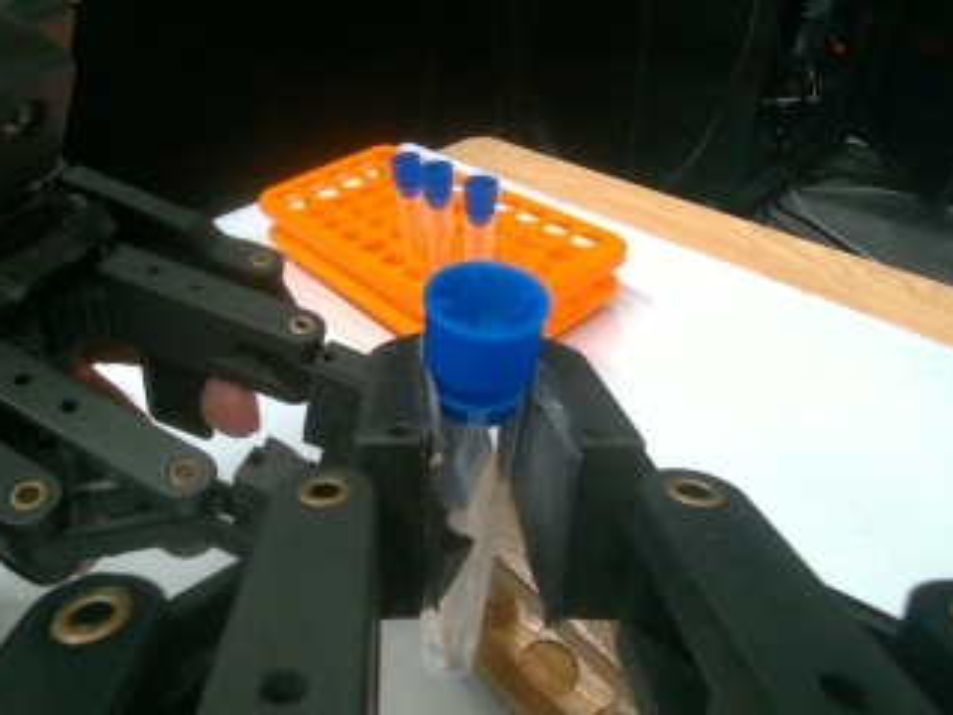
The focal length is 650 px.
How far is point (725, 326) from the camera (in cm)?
37.8
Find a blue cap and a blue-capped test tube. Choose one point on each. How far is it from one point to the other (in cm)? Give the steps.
Blue cap: pixel (483, 296), depth: about 7.4 cm
Blue-capped test tube: pixel (436, 171), depth: about 31.2 cm
Difference across the image: about 8.4 cm
Depth difference = 31.2 - 7.4 = 23.8 cm
Total distance = sqrt(difference across the image^2 + depth difference^2) = sqrt(8.4^2 + 23.8^2) = 25.2 cm
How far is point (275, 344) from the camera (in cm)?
13.0
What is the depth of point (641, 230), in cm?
50.7
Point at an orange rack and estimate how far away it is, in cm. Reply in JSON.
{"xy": [332, 210], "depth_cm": 44.9}
